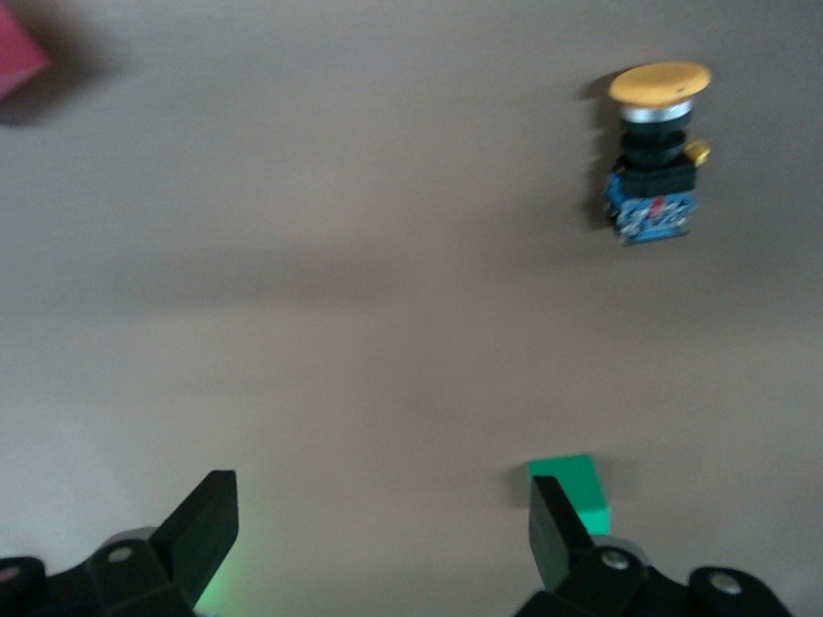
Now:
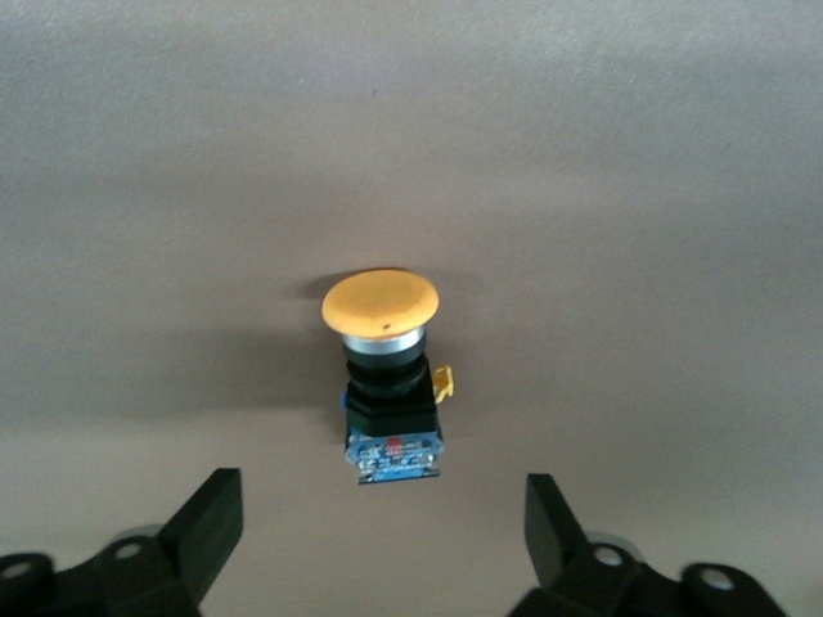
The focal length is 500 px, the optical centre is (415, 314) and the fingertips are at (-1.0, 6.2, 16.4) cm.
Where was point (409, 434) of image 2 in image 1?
[672, 194]
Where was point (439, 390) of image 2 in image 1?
[695, 157]
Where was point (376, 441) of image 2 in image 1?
[644, 204]
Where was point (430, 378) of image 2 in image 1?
[686, 148]
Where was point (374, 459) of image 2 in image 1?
[640, 221]
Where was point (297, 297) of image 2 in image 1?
[578, 99]
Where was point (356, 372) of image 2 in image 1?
[632, 144]
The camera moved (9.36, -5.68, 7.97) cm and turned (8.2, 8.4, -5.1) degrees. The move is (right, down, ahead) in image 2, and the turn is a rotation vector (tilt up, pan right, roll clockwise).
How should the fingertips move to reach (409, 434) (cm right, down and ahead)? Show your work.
Match in image 1: (672, 194)
Lens distortion: small
With the camera's turn undone = (672, 194) rotated by (-8.2, -8.4, 5.1) degrees = (587, 291)
Disparity in x = 587 - 409 = 178 px
Pixels from centre = 587 - 415 = 172 px
Depth = (focal length × move right - pixels from centre × move ahead) / disparity = (500 × 9.36 - 172 × 7.97) / 178 = (4680 - 1370.84) / 178 = 3309.16 / 178 = 18.6 cm
Right of the camera = (x - centre x) × depth / focal length = (409 - 415) × 18.6 / 500 = -0.2 cm
Down from the camera = (y - centre y) × depth / focal length = (434 - 314) × 18.6 / 500 = 4.5 cm
From the fingertips = (right, down, depth) - fingertips = (-0.2, 4.5, 18.6) - (-1.0, 6.2, 16.4) = (0.8, -1.7, 2.2) cm
Is that point where the fingertips would close? no
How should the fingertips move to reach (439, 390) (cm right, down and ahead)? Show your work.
Match in image 1: (695, 157)
Lens distortion: small
With the camera's turn undone = (695, 157) rotated by (-8.2, -8.4, 5.1) degrees = (607, 260)
Disparity in x = 607 - 439 = 168 px
Pixels from centre = 607 - 415 = 192 px
Depth = (focal length × move right - pixels from centre × move ahead) / disparity = (500 × 9.36 - 192 × 7.97) / 168 = (4680 - 1530.24) / 168 = 3149.76 / 168 = 18.7 cm
Right of the camera = (x - centre x) × depth / focal length = (439 - 415) × 18.7 / 500 = 0.9 cm
Down from the camera = (y - centre y) × depth / focal length = (390 - 314) × 18.7 / 500 = 2.8 cm
From the fingertips = (right, down, depth) - fingertips = (0.9, 2.8, 18.7) - (-1.0, 6.2, 16.4) = (1.9, -3.4, 2.3) cm
Is that point where the fingertips would close? no
